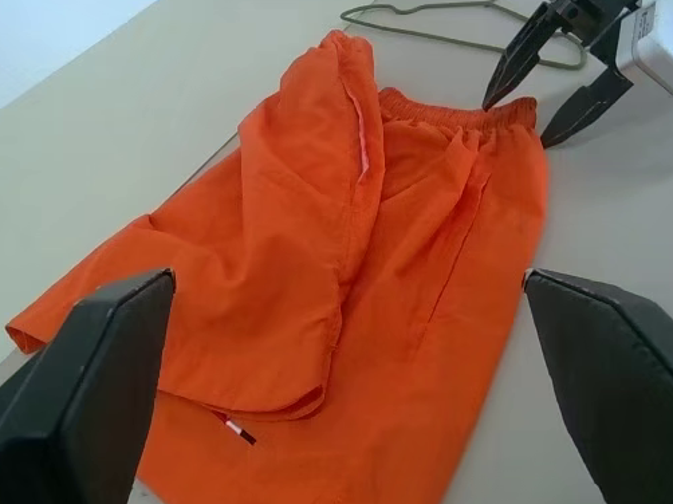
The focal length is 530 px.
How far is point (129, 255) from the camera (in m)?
0.369
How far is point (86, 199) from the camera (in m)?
0.494
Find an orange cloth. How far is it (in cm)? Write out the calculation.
Pixel: (350, 255)
Opposite edges: (155, 491), (538, 140)
Size in the image = √((538 − 155)² + (491 − 140)²) = 520 px
True size ≈ 33.5 cm
Distance from the camera = focal length × true size / size in the image = 530 × 33.5 / 520 = 34.1 cm
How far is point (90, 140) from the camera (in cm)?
57.4
